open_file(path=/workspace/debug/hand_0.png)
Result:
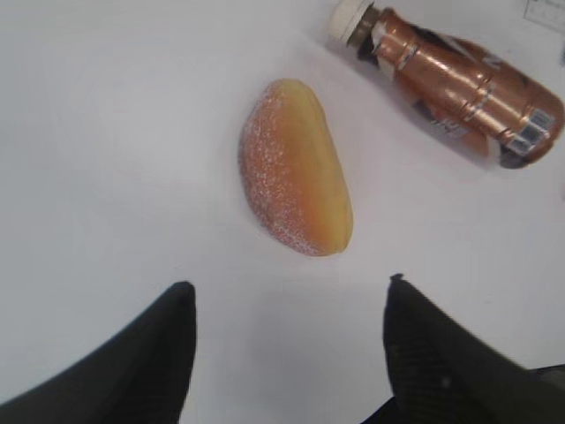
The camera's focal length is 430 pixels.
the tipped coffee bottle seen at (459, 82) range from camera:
10.7 inches
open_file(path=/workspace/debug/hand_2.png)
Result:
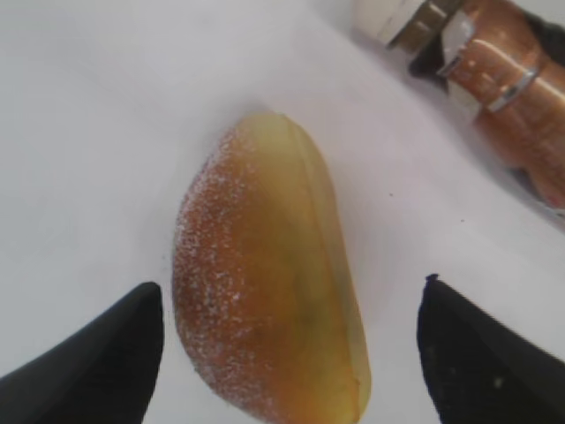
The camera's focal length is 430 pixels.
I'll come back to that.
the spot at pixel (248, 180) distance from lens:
5.2 inches
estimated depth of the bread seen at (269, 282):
5.0 inches
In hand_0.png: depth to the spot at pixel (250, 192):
10.5 inches
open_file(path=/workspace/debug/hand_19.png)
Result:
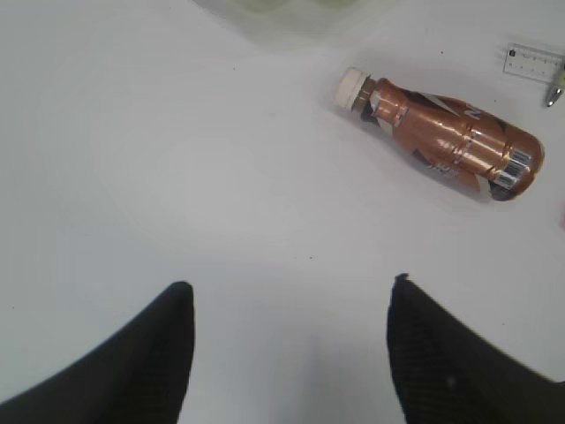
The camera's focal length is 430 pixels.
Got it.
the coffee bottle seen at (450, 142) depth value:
13.1 inches
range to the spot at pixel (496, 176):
13.0 inches
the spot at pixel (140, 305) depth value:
14.3 inches
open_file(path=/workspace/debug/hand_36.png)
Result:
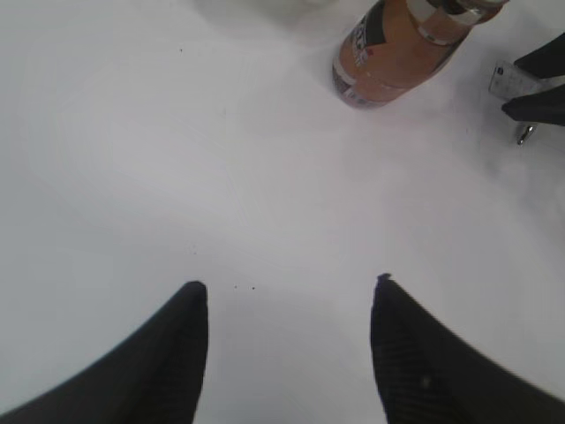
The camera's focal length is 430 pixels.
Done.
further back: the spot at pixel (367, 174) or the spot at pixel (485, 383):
the spot at pixel (367, 174)
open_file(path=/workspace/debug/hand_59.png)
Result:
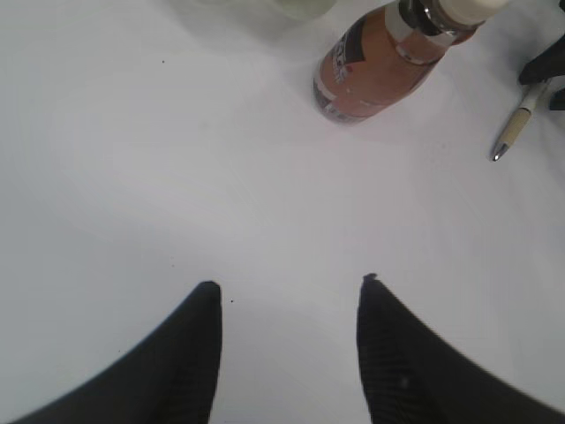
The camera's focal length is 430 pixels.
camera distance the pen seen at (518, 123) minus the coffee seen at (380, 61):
5.0 inches
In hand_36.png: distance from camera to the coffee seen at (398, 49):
9.6 inches
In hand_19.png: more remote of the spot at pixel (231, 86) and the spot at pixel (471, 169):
the spot at pixel (231, 86)
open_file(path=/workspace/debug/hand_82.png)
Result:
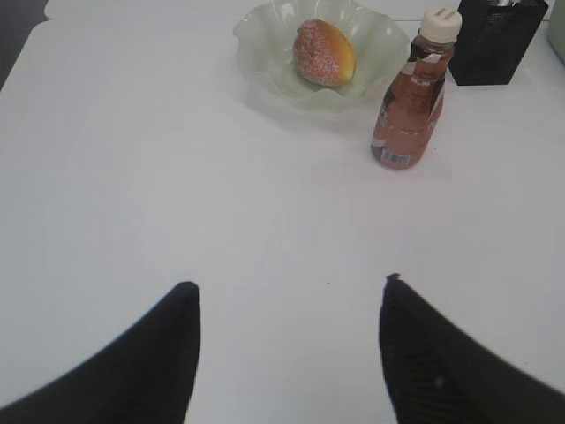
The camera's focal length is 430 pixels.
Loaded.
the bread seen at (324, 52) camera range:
19.8 inches
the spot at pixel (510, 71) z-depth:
21.6 inches
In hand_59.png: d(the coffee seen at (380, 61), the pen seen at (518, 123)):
7.6 inches
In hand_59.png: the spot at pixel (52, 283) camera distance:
10.9 inches
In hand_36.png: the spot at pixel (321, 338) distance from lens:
12.5 inches
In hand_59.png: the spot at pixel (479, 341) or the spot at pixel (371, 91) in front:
the spot at pixel (371, 91)
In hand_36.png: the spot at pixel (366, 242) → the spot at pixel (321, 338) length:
3.1 inches
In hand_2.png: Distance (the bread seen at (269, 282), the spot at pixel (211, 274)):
0.7 inches
